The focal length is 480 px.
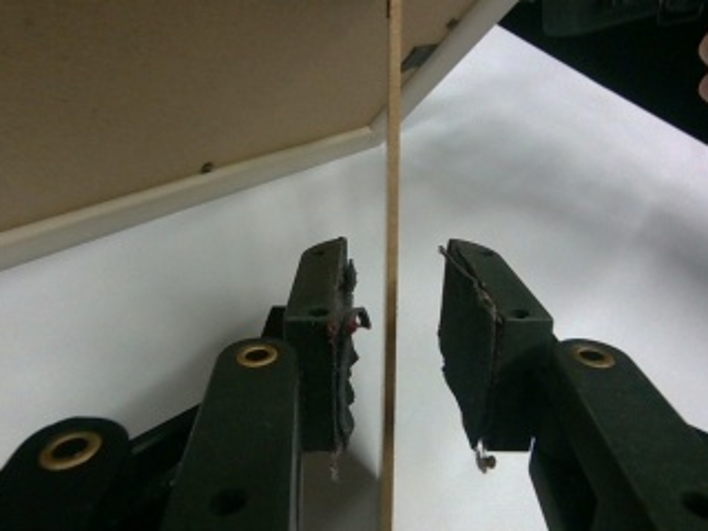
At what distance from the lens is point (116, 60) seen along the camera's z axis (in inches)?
5.18

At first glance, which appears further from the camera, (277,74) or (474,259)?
(277,74)

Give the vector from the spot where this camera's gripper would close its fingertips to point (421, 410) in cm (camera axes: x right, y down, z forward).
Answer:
(1.7, 4.9, 7.5)

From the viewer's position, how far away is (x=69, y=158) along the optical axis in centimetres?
15.5

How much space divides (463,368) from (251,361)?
41 mm

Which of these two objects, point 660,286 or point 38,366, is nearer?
point 38,366

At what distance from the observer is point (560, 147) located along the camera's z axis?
35.9 cm

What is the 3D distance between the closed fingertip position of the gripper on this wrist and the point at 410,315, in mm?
106

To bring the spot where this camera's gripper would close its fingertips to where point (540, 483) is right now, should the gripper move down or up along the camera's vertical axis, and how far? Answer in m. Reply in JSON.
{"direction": "down", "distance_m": 0.026}

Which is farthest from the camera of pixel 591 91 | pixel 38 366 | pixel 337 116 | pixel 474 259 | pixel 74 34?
pixel 591 91

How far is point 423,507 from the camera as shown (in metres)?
0.164

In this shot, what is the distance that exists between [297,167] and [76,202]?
109mm

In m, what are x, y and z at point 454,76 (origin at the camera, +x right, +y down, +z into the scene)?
(0.081, -0.153, 0.389)

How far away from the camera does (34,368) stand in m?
0.159

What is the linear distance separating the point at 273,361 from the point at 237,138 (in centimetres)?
15.7

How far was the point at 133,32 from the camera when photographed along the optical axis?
0.126 m

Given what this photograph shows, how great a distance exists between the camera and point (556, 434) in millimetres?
70

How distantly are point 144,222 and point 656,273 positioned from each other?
0.285 meters

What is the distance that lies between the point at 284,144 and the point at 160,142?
71mm

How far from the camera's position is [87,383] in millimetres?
161

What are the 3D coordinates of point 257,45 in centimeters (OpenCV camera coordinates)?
(-3.2, -7.3, 15.9)

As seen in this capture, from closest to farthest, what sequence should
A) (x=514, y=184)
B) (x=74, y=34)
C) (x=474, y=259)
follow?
(x=474, y=259)
(x=74, y=34)
(x=514, y=184)

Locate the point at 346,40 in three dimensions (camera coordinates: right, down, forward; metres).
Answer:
(-0.003, -0.087, 0.186)

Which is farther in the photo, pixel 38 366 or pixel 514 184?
pixel 514 184

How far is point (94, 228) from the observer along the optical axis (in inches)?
7.55

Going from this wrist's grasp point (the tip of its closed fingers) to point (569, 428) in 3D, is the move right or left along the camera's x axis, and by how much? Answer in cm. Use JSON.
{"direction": "right", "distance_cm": 1.9}

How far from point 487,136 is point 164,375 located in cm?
26.8
